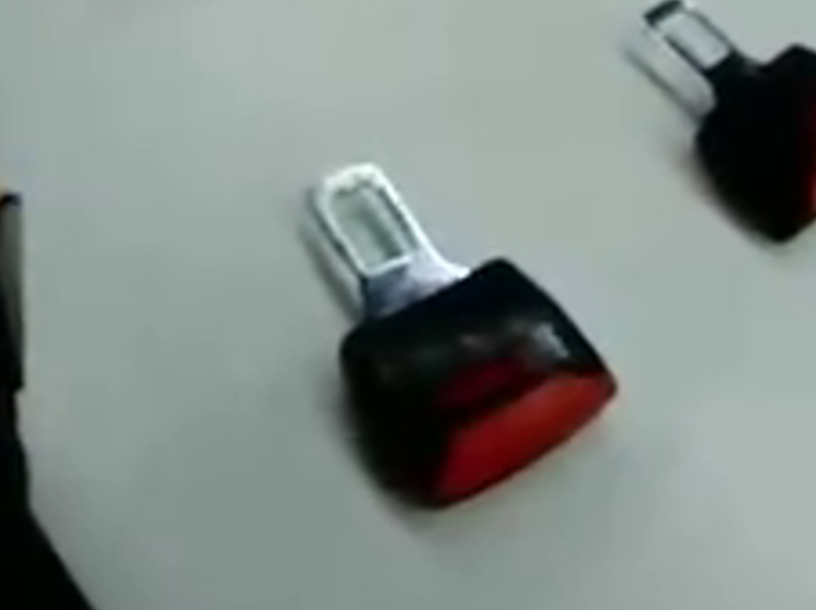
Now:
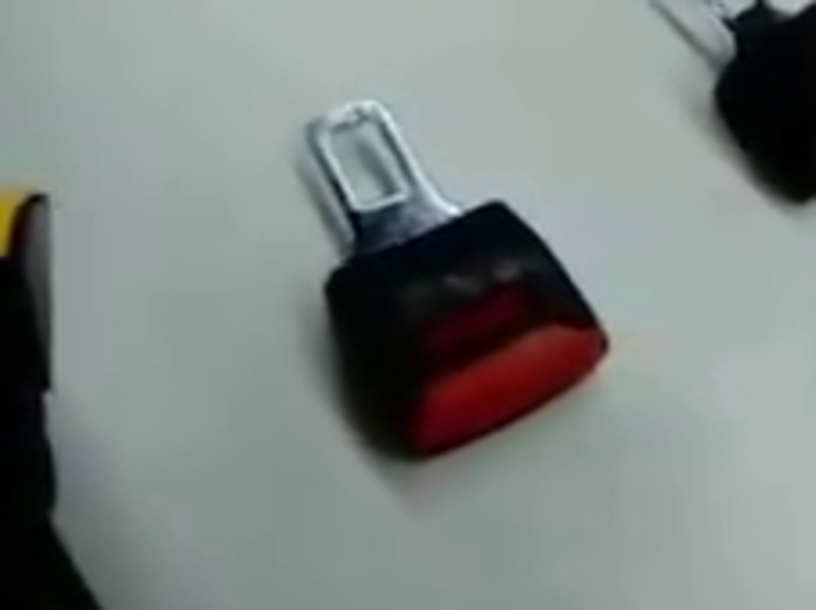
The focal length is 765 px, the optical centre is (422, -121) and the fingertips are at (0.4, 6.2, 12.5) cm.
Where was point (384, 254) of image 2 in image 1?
[394, 317]
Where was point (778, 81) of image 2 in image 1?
[755, 127]
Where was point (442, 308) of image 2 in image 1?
[458, 366]
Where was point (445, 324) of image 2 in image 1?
[463, 380]
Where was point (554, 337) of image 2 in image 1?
[566, 385]
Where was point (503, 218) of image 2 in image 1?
[508, 275]
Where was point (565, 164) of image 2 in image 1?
[554, 217]
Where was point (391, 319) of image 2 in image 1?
[409, 379]
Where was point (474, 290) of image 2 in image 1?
[489, 347]
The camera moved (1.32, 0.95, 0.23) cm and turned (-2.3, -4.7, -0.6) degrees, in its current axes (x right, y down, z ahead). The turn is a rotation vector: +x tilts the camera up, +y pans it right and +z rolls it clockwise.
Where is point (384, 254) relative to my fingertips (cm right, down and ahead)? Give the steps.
Match in image 1: (394, 317)
Lens distortion: large, but it mostly cancels out here
Corrected for the turn = (394, 317) rotated by (2.3, 4.7, 0.6) degrees = (452, 277)
Shift in x = 452 - 384 = 68 px
Pixels from centre = 452 - 422 = 30 px
Depth = (focal length × move right - pixels from centre × move ahead) / shift = (765 × 1.32 - 30 × 0.23) / 68 = (1009.8 - 6.9) / 68 = 1002.9 / 68 = 14.7 cm
Right of the camera ≈ -0.8 cm
Down from the camera ≈ 7.9 cm
From the fingertips = (right, down, depth) - fingertips = (-0.8, 7.9, 14.7) - (0.4, 6.2, 12.5) = (-1.2, 1.7, 2.2) cm
Would the fingertips close on that exact spot? no
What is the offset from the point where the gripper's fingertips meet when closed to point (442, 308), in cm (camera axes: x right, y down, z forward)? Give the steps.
Match in image 1: (458, 366)
Lens distortion: large, but it mostly cancels out here
Corrected for the turn = (458, 366) rotated by (2.3, 4.7, 0.6) degrees = (515, 328)
Shift in x = 515 - 442 = 73 px
Pixels from centre = 515 - 422 = 93 px
Depth = (focal length × move right - pixels from centre × move ahead) / shift = (765 × 1.32 - 93 × 0.23) / 73 = (1009.8 - 21.39) / 73 = 988.41 / 73 = 13.5 cm
Right of the camera ≈ 0.4 cm
Down from the camera ≈ 8.6 cm
From the fingertips = (right, down, depth) - fingertips = (0.4, 8.6, 13.5) - (0.4, 6.2, 12.5) = (0.0, 2.4, 1.0) cm
Would the fingertips close on that exact spot? no
